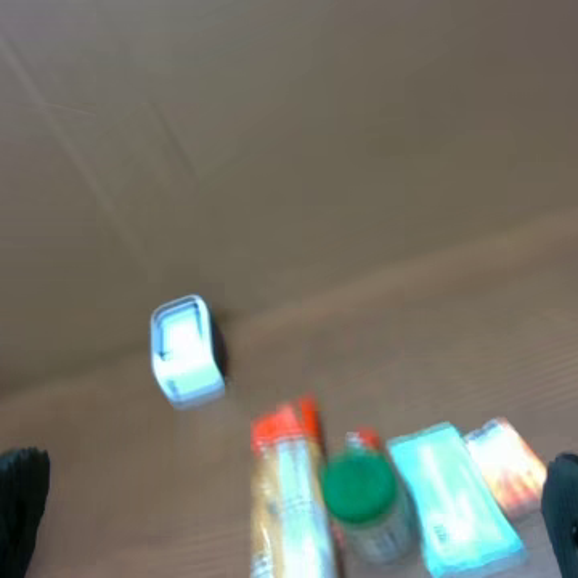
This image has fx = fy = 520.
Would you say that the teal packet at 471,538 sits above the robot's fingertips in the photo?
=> No.
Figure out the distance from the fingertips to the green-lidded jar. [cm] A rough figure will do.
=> 37 centimetres.
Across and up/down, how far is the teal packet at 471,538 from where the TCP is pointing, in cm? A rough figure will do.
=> Right 14 centimetres, down 30 centimetres.
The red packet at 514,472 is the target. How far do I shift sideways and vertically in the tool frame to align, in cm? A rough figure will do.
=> Right 19 centimetres, down 27 centimetres.
